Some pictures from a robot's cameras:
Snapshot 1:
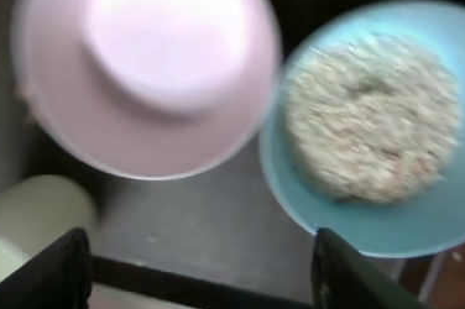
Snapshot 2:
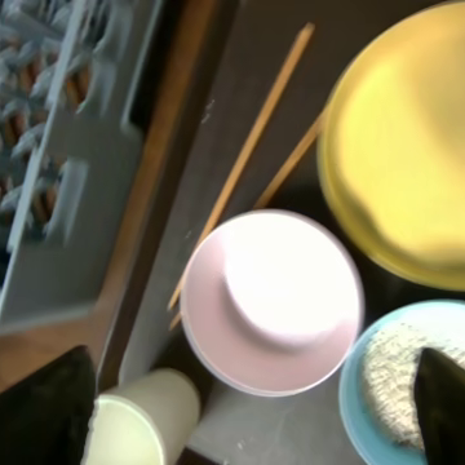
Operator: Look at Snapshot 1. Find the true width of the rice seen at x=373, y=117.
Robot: 9.2 cm
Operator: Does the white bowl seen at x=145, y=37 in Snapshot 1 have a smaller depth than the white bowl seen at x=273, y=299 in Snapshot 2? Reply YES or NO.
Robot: YES
